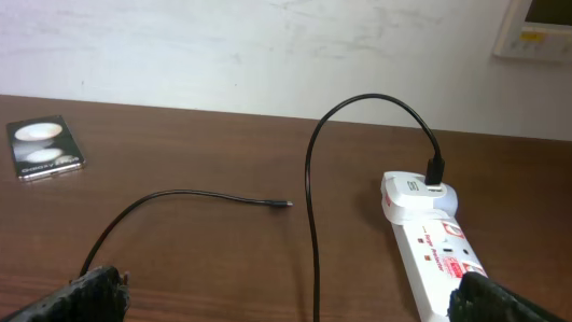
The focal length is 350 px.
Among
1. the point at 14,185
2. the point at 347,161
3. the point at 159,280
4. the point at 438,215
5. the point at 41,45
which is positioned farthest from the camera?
the point at 41,45

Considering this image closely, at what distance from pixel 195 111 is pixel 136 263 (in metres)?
0.349

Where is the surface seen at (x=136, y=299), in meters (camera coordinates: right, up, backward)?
(-0.120, -0.112, -0.283)

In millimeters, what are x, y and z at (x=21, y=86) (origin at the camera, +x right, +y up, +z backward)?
(-461, 130, -611)

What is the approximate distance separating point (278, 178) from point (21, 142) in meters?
0.348

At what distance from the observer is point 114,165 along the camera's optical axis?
1.481ft

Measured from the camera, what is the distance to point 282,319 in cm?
27.7

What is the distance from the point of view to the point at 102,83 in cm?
60.2

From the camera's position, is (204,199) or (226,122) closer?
(204,199)

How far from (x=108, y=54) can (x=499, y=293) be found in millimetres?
639

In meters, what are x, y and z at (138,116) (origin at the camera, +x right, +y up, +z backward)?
(-0.243, 0.073, -0.580)

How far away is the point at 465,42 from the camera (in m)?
0.547

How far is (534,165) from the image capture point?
0.538 metres

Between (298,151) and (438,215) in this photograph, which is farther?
(298,151)

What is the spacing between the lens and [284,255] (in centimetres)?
33.7

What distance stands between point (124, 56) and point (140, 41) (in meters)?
0.040

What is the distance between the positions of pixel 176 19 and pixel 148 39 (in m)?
0.058

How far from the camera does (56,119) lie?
0.534 metres

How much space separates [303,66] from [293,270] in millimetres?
364

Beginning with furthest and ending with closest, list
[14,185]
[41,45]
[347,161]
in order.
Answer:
[41,45] → [347,161] → [14,185]

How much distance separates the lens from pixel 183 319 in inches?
10.69

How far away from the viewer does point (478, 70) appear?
22.42 inches

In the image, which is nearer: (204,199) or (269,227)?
(269,227)
